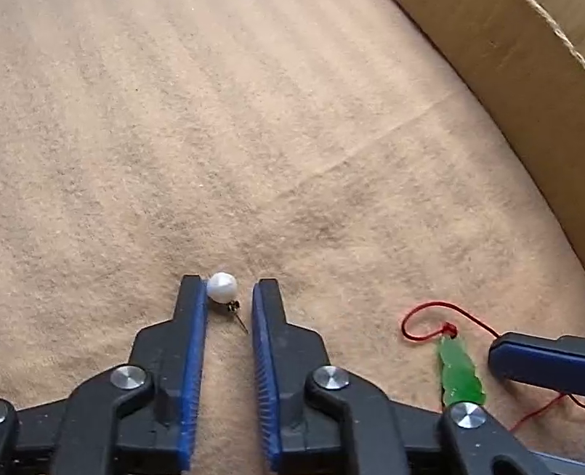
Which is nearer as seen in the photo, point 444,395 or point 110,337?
point 110,337

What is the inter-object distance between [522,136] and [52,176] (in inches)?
7.71

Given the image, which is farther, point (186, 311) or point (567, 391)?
point (567, 391)

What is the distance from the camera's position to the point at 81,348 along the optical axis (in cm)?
10.7

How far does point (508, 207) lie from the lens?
0.180m

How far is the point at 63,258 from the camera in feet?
0.372

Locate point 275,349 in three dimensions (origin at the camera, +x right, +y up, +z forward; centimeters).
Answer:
(-0.3, -2.4, 9.5)

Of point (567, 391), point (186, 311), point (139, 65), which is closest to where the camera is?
point (186, 311)

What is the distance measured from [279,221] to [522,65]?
126 millimetres

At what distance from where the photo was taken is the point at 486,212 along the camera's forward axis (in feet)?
0.571

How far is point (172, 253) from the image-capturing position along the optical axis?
0.125m

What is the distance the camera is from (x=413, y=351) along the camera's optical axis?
14.0 centimetres

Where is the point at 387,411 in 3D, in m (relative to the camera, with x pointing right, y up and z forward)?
(0.018, -0.032, 0.077)

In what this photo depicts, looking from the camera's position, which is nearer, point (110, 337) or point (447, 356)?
point (110, 337)

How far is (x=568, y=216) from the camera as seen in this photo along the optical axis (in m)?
0.182

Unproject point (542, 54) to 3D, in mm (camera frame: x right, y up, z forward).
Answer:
(106, 70, 153)

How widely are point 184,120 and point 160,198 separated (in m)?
0.031

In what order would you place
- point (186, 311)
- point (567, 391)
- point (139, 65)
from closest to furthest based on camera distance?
point (186, 311), point (567, 391), point (139, 65)

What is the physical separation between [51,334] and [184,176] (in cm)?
6.3

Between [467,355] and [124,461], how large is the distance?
0.120m

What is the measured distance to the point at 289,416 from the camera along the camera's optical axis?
0.078 metres

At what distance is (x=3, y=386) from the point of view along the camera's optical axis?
95 millimetres

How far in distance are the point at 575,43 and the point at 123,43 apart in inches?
12.40
